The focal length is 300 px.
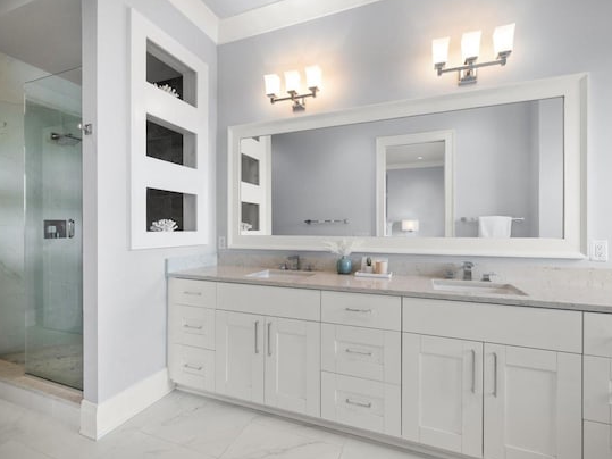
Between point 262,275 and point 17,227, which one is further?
point 17,227

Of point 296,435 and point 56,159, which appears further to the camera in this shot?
point 56,159

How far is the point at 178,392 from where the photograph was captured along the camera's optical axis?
6.82 ft

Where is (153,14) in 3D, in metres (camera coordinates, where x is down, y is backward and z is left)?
(-1.38, -2.00, 0.97)

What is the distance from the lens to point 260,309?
5.78 ft

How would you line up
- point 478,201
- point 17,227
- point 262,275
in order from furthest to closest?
point 17,227, point 262,275, point 478,201

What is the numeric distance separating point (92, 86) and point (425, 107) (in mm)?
1918

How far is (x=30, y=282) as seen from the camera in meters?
2.27

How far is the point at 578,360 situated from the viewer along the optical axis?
1166mm

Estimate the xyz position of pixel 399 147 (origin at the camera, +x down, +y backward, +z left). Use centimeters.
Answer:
(-55, -201, -62)

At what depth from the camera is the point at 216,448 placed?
1542 millimetres

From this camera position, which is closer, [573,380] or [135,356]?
[573,380]

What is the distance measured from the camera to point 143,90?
191 centimetres

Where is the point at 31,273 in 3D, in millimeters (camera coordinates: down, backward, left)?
(317, -2260, 1983)

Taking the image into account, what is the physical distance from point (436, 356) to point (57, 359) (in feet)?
7.98

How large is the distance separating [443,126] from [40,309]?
10.00 ft

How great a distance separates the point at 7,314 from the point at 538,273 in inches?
152

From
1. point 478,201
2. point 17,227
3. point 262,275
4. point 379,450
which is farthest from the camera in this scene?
point 17,227

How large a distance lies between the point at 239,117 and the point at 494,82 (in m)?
1.81

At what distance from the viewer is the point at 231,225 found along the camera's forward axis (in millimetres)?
2505

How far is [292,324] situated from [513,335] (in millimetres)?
1049

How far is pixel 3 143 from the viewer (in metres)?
2.50

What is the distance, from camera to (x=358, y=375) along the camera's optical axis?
5.02ft
